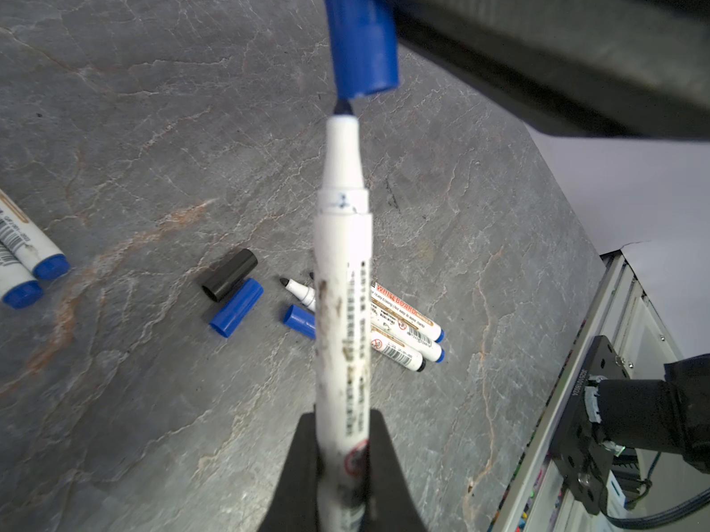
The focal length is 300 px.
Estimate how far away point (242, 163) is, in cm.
21.8
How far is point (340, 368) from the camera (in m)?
0.06
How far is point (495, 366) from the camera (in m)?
0.28
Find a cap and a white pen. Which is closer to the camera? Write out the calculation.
Cap: pixel (240, 265), depth ~ 18.4 cm
White pen: pixel (344, 220), depth ~ 6.1 cm
Comparison: 6.1 < 18.4
Answer: white pen
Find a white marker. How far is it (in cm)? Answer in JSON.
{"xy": [8, 218], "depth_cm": 13.8}
